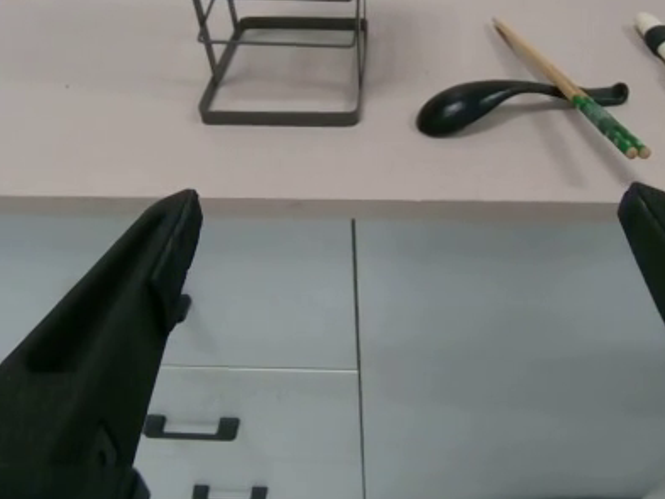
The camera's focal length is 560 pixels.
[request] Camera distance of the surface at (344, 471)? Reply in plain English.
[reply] From where the picture was taken, the surface at (344, 471) is about 72 cm away.
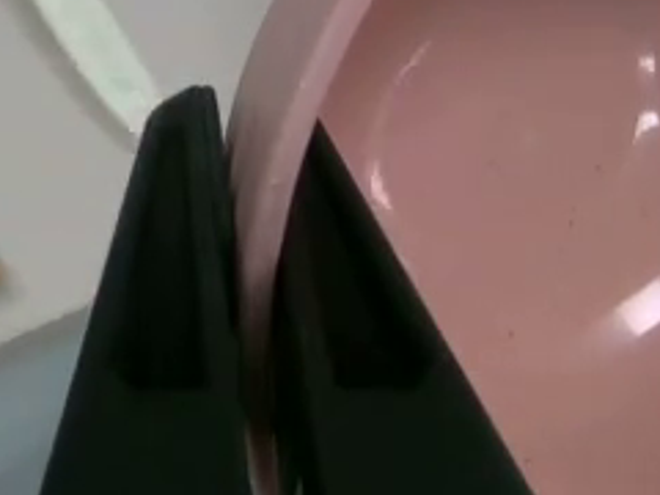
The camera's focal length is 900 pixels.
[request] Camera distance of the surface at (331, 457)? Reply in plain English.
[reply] From where the picture was taken, the surface at (331, 457) is about 7 cm away.
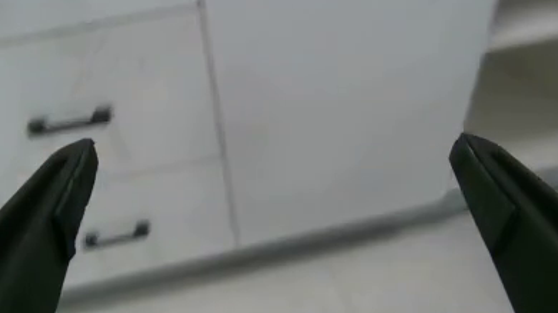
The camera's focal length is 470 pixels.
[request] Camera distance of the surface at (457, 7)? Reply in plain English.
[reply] From where the picture was taken, the surface at (457, 7) is about 65 cm away.
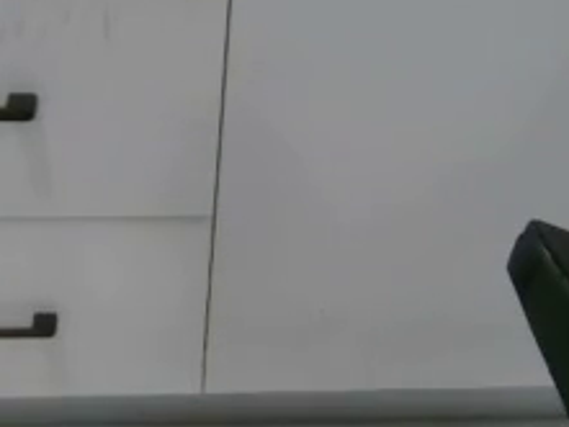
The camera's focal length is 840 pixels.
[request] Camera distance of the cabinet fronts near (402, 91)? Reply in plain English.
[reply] From where the picture was taken, the cabinet fronts near (402, 91) is about 65 cm away.
